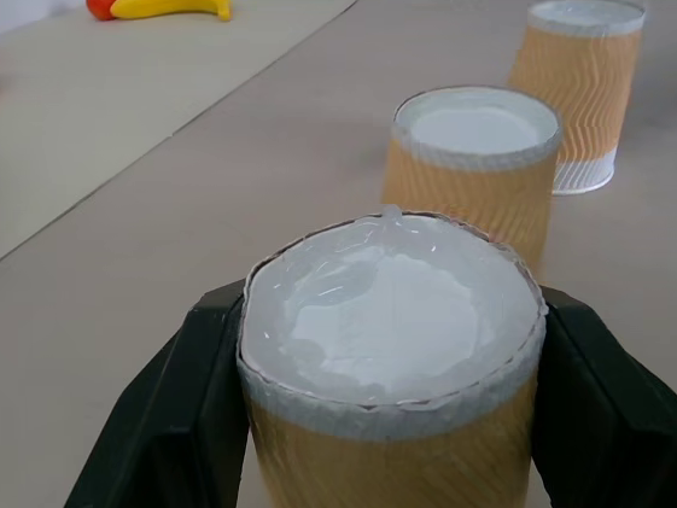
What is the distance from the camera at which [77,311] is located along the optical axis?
20.0 centimetres

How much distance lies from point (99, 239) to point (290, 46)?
1.013 ft

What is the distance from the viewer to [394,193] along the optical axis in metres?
0.159

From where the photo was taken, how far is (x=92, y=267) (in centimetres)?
22.3

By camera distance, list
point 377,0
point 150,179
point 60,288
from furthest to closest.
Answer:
1. point 377,0
2. point 150,179
3. point 60,288

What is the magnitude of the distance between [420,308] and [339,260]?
0.060 feet

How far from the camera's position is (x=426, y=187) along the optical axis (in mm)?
146

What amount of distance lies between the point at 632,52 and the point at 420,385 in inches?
9.01

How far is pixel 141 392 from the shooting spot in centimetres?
6.5

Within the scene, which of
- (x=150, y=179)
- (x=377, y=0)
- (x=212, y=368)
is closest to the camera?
(x=212, y=368)

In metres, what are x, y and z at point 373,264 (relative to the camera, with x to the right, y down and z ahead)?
(0.006, 0.002, 0.088)

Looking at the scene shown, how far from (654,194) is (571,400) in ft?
0.722

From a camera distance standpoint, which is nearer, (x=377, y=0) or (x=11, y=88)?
(x=11, y=88)

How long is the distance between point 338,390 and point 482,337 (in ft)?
0.077

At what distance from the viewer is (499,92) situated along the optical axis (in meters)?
0.151

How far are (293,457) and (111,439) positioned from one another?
0.025 metres

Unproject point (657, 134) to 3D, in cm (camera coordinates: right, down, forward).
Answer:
(19.4, -7.3, 28.7)

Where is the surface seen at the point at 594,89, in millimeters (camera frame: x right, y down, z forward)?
(120, -77, 223)

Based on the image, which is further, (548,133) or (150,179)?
(150,179)

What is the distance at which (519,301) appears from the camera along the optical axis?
7.6 cm

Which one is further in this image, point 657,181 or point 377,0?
point 377,0

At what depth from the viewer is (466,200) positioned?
0.461 feet

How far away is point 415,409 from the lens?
0.202ft
